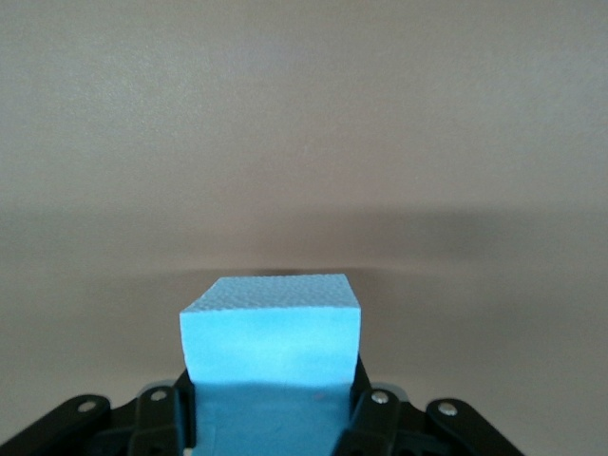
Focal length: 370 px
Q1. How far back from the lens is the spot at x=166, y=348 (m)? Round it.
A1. 0.23

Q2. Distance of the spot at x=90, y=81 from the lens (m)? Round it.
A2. 0.20

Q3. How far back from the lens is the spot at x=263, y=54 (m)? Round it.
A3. 0.19

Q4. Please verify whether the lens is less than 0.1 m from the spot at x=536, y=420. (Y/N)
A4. N

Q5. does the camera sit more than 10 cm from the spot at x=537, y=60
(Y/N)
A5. Y

